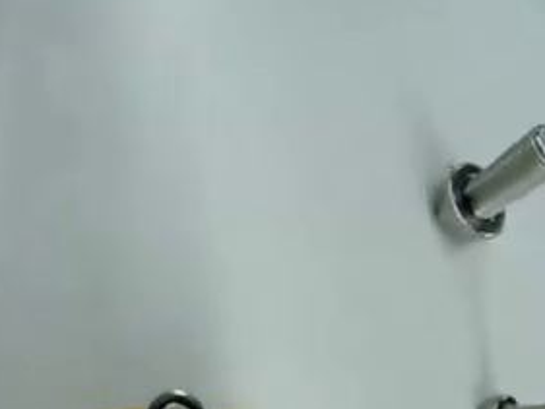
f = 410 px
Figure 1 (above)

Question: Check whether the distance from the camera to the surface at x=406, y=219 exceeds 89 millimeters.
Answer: Yes.

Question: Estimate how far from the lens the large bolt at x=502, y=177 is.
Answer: 146 millimeters.

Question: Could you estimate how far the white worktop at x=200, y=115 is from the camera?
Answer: 172 millimeters.

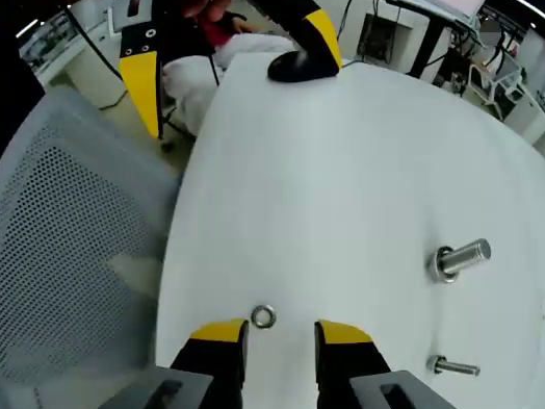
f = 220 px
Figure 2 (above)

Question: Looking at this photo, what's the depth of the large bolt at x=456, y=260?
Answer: 131 millimeters.

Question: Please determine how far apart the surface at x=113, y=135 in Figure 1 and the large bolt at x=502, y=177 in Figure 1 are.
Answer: 159 millimeters.

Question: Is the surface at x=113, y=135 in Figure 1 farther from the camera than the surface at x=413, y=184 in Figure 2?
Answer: No.

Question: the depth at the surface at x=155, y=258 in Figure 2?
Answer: 179 millimeters.

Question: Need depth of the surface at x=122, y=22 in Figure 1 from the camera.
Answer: 187 millimeters.

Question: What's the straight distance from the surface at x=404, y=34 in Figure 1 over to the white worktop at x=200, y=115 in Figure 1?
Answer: 149 millimeters.

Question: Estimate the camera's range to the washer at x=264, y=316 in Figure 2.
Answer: 150 millimeters.

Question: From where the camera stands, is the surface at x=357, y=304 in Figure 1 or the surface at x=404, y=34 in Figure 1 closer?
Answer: The surface at x=357, y=304 in Figure 1.

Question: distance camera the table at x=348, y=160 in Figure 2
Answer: 215 millimeters.

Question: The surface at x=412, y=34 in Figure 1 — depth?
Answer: 237 millimeters.

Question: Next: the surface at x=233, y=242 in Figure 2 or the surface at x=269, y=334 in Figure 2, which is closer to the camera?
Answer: The surface at x=269, y=334 in Figure 2.

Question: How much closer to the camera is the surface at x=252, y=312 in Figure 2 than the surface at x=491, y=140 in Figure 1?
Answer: 65 millimeters.

